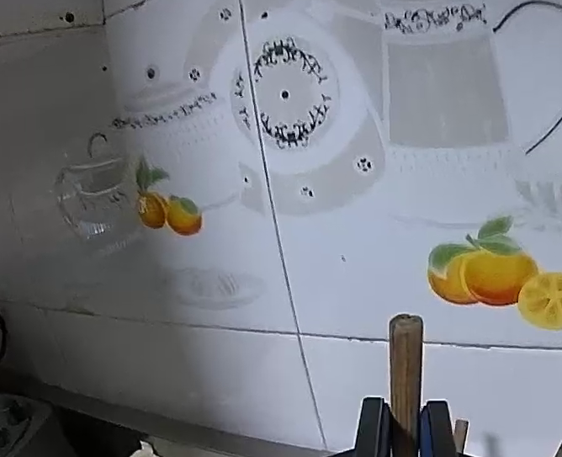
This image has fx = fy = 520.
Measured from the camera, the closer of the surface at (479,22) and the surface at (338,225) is the surface at (479,22).
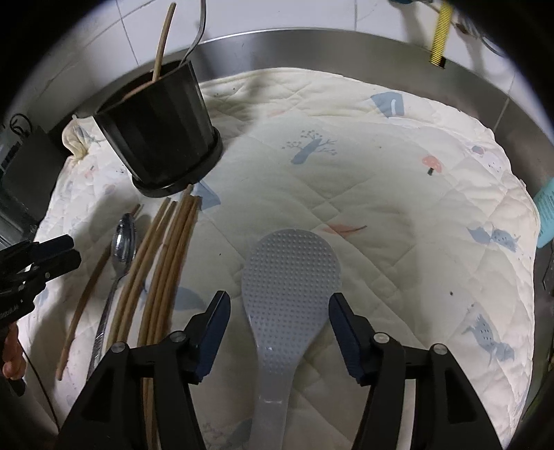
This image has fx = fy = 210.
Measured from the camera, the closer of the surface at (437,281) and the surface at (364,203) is the surface at (437,281).
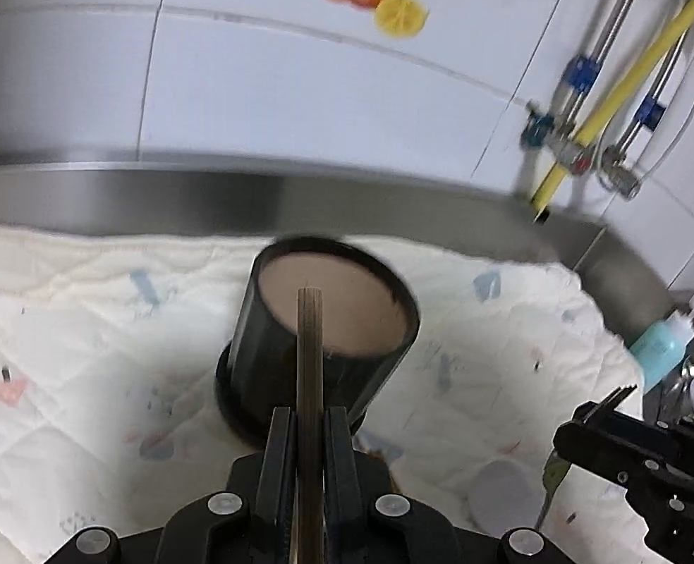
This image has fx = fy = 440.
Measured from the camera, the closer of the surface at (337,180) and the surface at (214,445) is the surface at (214,445).
